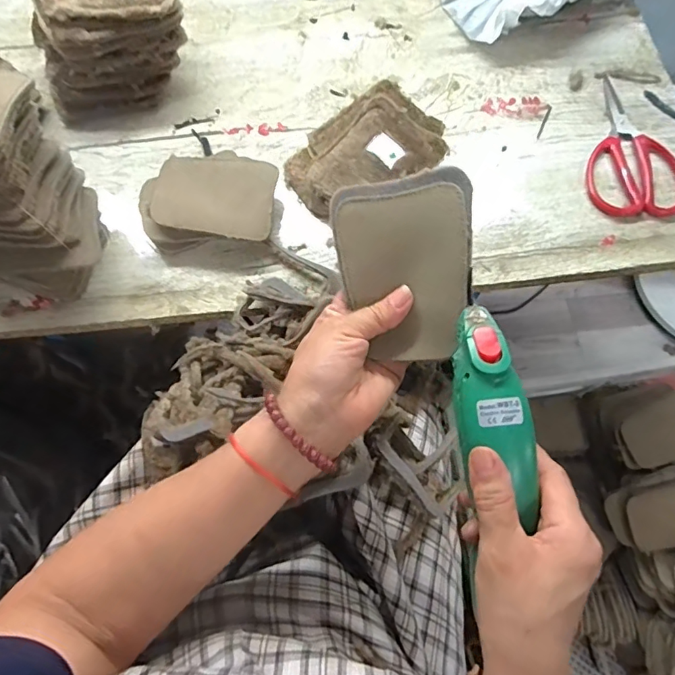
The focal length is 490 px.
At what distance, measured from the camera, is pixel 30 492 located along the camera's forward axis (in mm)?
748

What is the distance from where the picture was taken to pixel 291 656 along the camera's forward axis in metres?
0.32

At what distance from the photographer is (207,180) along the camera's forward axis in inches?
18.84

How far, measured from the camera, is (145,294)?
48.0cm

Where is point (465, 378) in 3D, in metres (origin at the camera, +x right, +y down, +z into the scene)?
(0.077, 0.025, 0.296)

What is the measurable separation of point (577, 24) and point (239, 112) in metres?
0.43

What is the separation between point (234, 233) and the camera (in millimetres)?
467

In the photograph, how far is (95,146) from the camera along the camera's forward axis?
545 mm

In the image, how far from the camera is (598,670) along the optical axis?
82.2cm

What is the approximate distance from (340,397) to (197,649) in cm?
19.0

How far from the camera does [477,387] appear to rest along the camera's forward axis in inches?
11.42

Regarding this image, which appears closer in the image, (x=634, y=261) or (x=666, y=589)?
(x=634, y=261)

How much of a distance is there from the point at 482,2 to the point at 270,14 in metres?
0.26

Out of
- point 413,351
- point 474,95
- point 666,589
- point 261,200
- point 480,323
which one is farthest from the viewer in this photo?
point 666,589

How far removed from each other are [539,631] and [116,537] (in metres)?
0.24

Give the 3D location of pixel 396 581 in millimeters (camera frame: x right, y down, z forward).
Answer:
(47, 196, 396)

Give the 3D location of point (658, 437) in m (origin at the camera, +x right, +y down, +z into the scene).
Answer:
(0.496, 0.155, 0.765)

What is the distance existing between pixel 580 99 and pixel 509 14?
12.4cm

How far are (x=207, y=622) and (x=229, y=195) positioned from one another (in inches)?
14.36

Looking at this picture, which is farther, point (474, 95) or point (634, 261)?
point (474, 95)

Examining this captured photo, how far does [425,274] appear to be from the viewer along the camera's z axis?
0.33 m

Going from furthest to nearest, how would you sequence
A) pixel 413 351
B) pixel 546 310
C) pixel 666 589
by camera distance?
1. pixel 546 310
2. pixel 666 589
3. pixel 413 351
